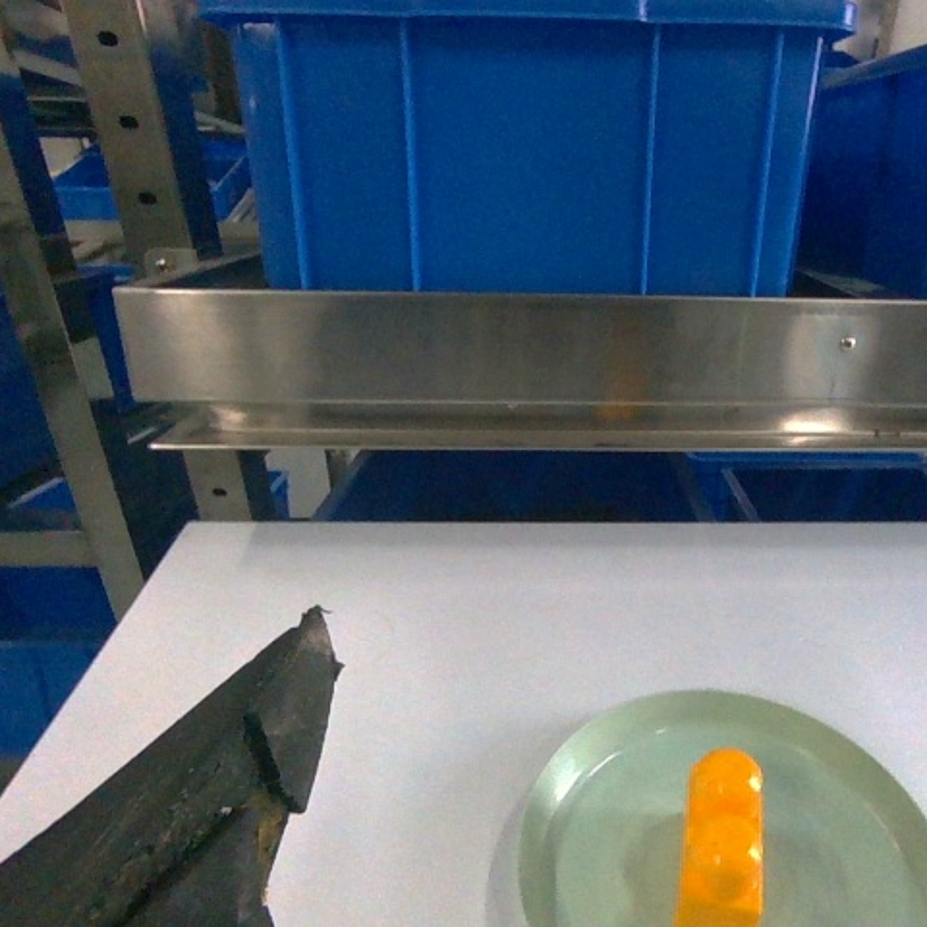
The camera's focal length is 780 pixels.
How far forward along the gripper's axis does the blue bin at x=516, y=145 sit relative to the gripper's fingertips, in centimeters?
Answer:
39.4 centimeters
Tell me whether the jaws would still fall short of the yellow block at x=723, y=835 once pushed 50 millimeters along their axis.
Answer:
Yes
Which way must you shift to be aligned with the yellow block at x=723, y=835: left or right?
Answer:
Right
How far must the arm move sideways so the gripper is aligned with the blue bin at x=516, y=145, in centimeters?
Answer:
Left by 4.1 centimeters
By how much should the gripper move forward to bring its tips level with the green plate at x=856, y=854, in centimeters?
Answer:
13.7 centimeters
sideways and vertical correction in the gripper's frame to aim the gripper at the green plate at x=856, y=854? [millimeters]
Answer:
Right by 116 millimeters and down by 251 millimeters
